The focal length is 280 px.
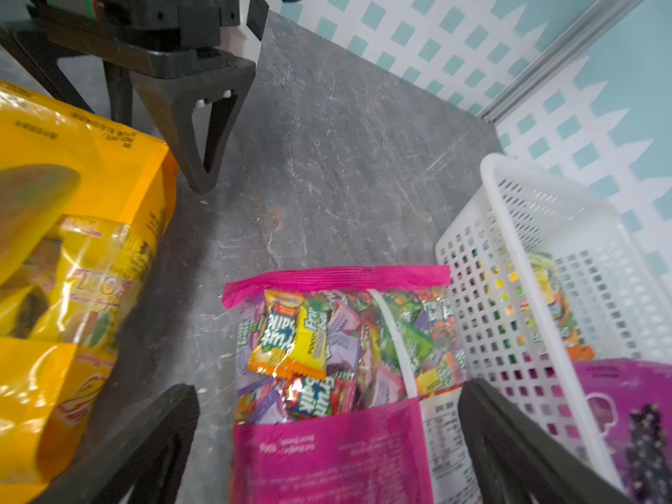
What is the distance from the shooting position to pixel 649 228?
402mm

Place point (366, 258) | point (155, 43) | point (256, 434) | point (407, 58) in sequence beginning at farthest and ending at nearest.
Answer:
point (407, 58) → point (366, 258) → point (256, 434) → point (155, 43)

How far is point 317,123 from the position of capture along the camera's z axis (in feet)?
1.044

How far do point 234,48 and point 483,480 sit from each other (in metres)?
0.201

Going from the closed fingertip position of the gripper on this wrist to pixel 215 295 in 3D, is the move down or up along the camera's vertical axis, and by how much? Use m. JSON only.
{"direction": "up", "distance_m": 0.020}

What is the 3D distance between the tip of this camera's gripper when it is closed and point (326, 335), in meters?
0.082

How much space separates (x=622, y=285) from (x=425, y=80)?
0.433 m

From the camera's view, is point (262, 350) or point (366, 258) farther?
point (366, 258)

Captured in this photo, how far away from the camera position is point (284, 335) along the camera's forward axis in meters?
0.164

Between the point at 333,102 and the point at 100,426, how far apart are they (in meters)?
0.349

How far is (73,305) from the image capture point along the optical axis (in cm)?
11.1

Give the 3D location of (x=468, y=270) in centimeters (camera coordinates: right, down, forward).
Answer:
(12.3, 1.5, 26.8)

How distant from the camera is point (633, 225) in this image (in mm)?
416

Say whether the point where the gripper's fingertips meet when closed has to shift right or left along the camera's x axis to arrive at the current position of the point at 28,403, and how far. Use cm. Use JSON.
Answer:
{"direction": "left", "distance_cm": 10.1}

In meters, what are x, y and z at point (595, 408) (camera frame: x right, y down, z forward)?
(0.200, 0.112, 0.227)

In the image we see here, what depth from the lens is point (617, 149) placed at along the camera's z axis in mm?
441

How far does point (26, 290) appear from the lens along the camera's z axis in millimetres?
107

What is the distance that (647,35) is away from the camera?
422 mm

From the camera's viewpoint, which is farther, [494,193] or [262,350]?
[494,193]

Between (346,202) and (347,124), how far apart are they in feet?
0.368

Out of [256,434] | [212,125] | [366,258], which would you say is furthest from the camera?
[366,258]

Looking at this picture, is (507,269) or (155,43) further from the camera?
(507,269)

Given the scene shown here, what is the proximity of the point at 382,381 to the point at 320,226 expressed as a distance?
135mm

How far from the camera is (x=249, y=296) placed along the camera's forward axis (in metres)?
0.174

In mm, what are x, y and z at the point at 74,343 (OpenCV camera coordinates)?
(-99, 32, 105)

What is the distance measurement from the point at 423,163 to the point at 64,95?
0.363m

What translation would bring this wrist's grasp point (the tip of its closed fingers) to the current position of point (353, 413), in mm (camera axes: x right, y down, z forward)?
(12, 37, 66)
